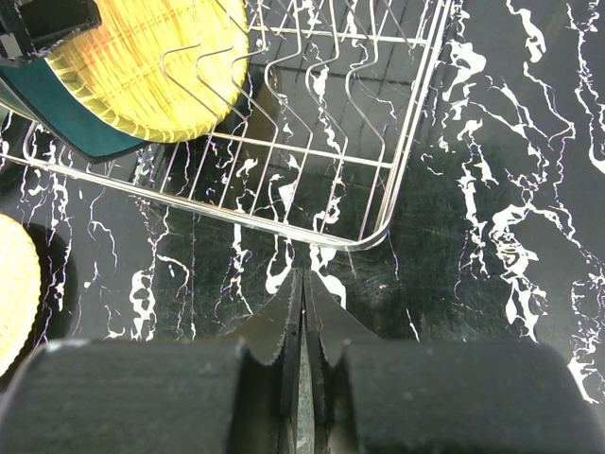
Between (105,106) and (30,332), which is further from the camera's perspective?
(30,332)

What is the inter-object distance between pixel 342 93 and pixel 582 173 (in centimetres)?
19.8

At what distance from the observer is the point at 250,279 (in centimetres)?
30.9

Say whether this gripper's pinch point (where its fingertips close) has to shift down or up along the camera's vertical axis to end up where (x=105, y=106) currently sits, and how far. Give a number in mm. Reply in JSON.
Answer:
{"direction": "up", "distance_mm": 104}

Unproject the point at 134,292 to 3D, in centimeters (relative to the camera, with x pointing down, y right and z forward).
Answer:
(5.6, -15.6, 33.4)

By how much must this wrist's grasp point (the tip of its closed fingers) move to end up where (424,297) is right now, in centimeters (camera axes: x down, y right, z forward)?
(3.0, 8.9, 12.3)

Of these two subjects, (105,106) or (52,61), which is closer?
(52,61)

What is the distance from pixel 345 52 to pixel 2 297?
1.305ft

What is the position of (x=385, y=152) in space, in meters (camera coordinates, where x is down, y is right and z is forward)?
(-0.065, 0.065, 0.307)

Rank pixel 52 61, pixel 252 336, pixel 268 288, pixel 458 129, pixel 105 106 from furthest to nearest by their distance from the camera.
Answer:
pixel 458 129, pixel 105 106, pixel 52 61, pixel 268 288, pixel 252 336

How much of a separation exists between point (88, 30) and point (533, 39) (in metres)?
0.33

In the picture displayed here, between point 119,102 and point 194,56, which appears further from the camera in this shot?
point 194,56

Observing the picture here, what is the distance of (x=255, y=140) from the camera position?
33.5 cm

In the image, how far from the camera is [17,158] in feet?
1.34

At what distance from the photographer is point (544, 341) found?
0.811 ft

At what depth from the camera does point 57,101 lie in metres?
0.25

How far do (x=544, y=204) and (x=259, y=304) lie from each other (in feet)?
0.82

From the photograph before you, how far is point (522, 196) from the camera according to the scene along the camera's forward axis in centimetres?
27.3

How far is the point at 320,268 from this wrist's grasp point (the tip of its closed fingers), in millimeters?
148

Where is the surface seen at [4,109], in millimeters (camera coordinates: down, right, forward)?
(-144, -356, 432)

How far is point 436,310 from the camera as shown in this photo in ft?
0.88

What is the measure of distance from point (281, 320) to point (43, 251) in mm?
379

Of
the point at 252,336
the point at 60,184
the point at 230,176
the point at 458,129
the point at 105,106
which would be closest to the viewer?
the point at 252,336

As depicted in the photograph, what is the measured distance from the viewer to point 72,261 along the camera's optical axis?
1.179 feet

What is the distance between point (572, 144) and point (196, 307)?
323 millimetres

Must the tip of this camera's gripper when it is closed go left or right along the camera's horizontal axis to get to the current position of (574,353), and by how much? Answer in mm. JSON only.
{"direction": "right", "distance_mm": 26}

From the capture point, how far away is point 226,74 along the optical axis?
12.75 inches
